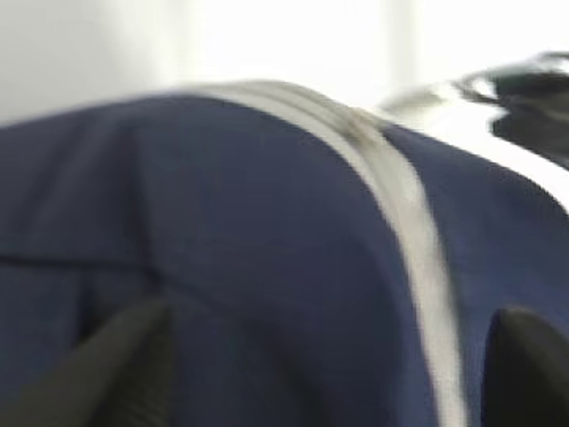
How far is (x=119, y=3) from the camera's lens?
27.1 cm

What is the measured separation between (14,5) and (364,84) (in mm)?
174

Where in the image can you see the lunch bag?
(213, 240)

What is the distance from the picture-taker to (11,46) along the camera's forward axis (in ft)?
0.792

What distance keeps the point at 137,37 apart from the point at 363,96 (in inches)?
4.98

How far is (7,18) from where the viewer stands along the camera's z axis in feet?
0.784

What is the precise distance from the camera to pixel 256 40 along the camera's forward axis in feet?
1.042

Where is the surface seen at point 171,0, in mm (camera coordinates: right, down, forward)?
(-42, -79, 287)

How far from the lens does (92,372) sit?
94 mm

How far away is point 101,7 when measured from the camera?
26.6 cm

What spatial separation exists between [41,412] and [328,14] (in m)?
0.290

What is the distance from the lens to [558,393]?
95 mm

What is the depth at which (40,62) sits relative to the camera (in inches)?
9.82

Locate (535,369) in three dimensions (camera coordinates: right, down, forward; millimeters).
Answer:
(33, 21, 102)
